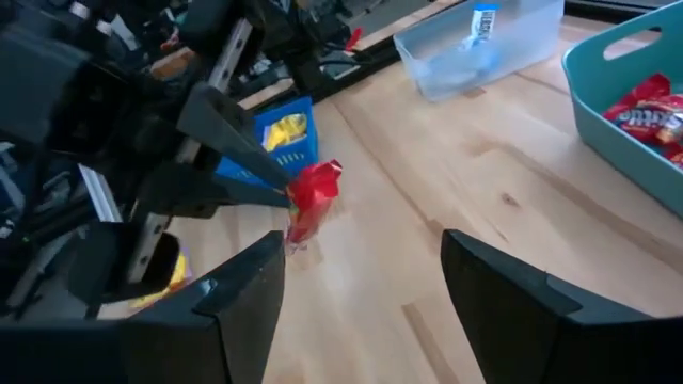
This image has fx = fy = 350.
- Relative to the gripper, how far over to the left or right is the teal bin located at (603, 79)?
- Right by 22.3 cm
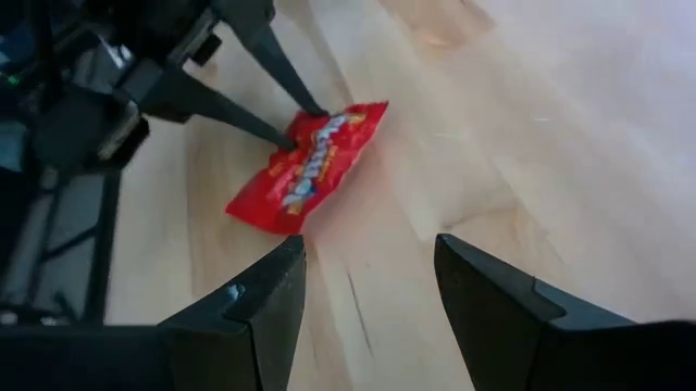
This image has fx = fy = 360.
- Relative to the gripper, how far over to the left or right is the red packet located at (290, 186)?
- Left by 4.0 cm
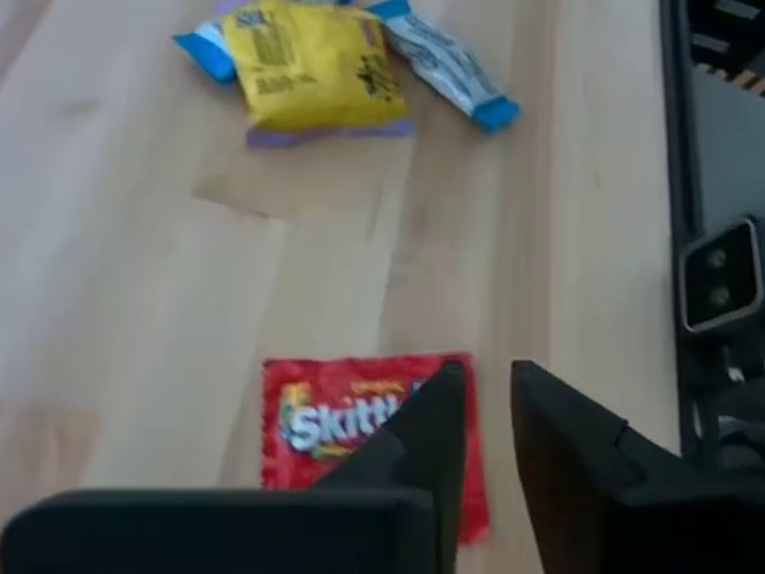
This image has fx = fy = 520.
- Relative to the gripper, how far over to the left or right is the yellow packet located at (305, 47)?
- Left by 7.1 cm
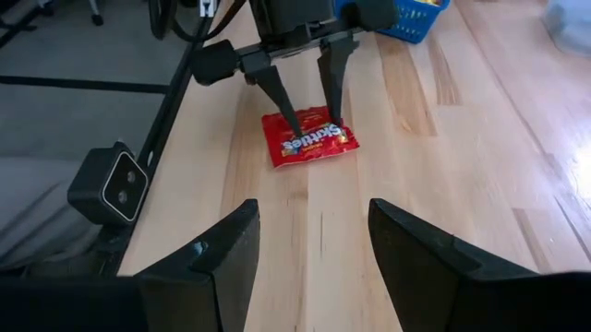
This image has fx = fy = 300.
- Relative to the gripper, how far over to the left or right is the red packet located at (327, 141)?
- Right by 2.1 cm
